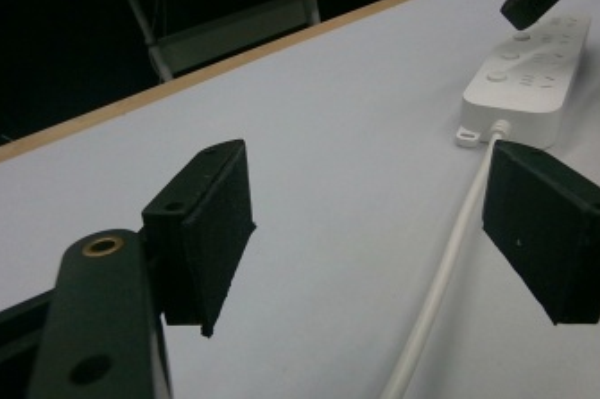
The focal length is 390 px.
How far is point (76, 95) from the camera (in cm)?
157.3
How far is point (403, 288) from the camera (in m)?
0.204
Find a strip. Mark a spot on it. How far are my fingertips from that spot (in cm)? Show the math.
Where the fingertips would meet: pixel (357, 167), depth: about 10.8 cm
Strip: pixel (527, 79), depth: about 29.4 cm
Forward = object depth - fingertip depth = 29.4 - 10.8 = 18.6 cm
Right of the fingertips: about 13.7 cm
Down from the fingertips: about -7.5 cm
Straight-line distance = sqrt(forward^2 + right^2 + down^2) = sqrt(18.6^2 + 13.7^2 + (-7.5)^2) = 24.3 cm
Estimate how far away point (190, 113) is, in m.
0.412
